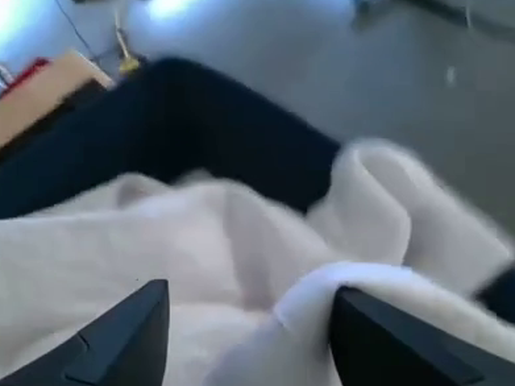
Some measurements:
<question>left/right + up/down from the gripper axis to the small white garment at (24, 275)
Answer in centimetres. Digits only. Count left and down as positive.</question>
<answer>+11.3, +5.4</answer>
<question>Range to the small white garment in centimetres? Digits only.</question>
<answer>23.7</answer>
